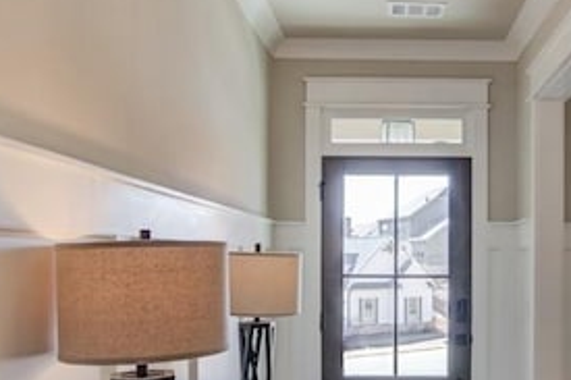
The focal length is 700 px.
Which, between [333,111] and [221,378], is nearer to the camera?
[221,378]

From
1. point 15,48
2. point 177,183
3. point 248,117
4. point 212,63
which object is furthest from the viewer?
point 248,117

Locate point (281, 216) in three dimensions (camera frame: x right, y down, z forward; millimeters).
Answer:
(-11, 183, 4640)

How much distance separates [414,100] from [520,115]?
69cm

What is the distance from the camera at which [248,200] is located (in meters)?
3.93

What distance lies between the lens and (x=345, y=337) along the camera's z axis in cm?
448

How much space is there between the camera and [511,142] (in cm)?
444

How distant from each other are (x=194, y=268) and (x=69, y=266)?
0.24 m

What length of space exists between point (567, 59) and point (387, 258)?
1.84 meters

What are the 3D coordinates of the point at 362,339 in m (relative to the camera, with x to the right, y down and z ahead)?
(0.50, 0.97, 4.45)

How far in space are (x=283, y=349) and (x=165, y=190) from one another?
2442mm

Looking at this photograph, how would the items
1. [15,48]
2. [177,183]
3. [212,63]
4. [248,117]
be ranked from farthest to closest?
[248,117], [212,63], [177,183], [15,48]

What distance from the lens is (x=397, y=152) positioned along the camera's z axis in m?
4.53

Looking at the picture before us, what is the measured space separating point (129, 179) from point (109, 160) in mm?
77

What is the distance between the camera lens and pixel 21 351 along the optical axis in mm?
1471

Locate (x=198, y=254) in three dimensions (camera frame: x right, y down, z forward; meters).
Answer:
(-0.17, 0.13, 1.46)

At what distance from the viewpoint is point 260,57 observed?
4.41 metres

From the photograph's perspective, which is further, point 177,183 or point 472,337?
point 472,337

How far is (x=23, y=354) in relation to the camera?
1.48 meters

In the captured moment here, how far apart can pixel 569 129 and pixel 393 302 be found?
1.61m

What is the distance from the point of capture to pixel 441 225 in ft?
14.6

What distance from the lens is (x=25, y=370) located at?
1488mm

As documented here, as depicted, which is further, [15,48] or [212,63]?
[212,63]
